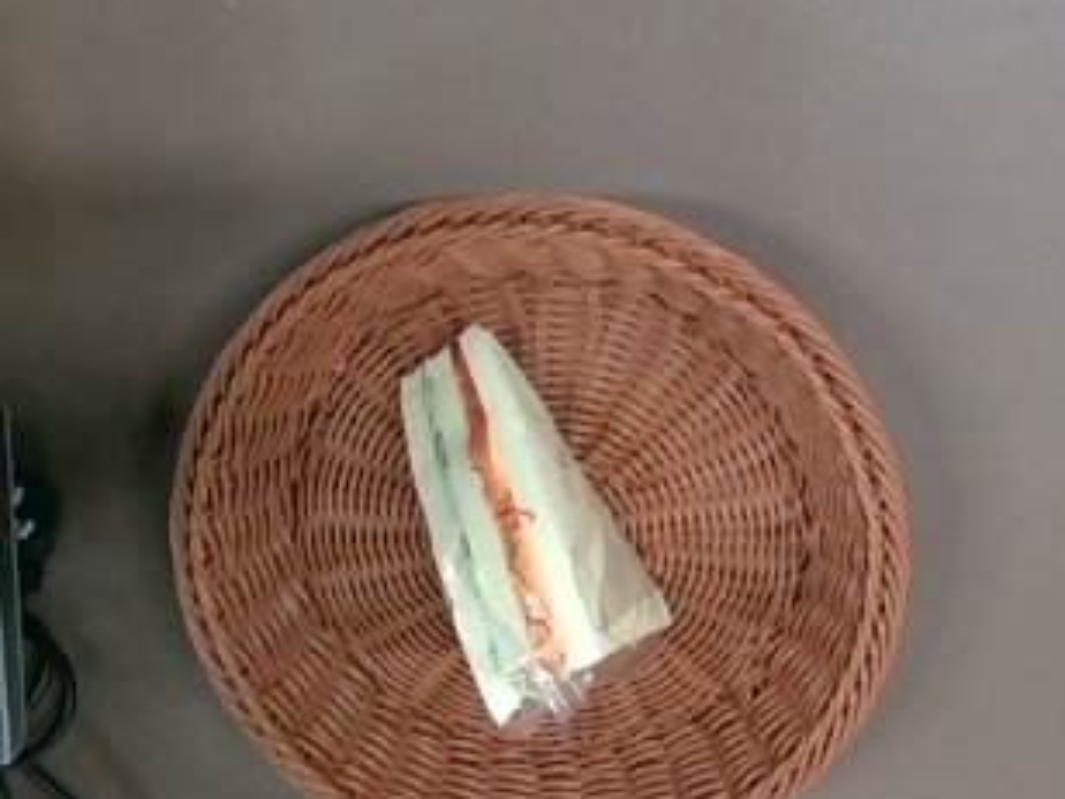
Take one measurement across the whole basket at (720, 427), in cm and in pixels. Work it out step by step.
Actual span ≈ 28.9 cm
Opposite edges: (174, 537), (904, 537)
Apparent span = 904 − 174 = 730 px
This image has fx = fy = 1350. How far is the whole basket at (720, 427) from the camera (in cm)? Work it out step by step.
Depth = focal length × actual span / apparent span = 1350 × 28.9 / 730 = 53.4 cm
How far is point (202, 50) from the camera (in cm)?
53.2
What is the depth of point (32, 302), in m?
0.56
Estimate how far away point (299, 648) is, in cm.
57.9
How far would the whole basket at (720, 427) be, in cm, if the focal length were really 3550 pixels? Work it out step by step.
Depth = focal length × actual span / apparent span = 3550 × 28.9 / 730 = 140.5 cm
